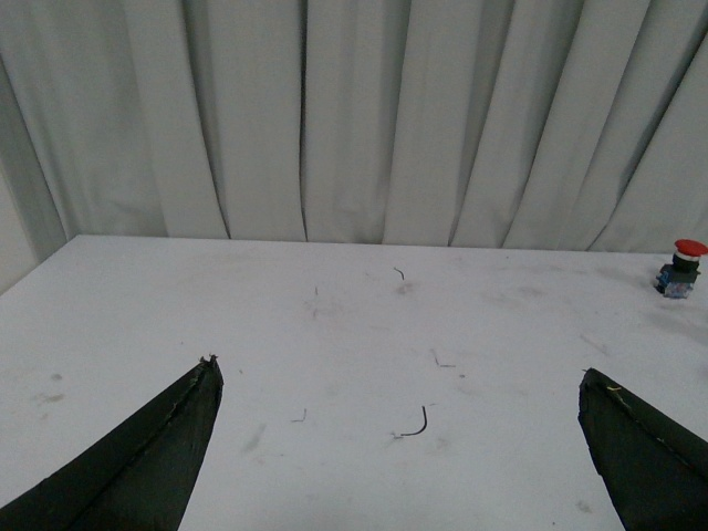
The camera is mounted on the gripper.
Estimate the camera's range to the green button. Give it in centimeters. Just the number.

Not found.

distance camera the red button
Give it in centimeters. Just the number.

59.5

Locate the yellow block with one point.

No yellow block in view.

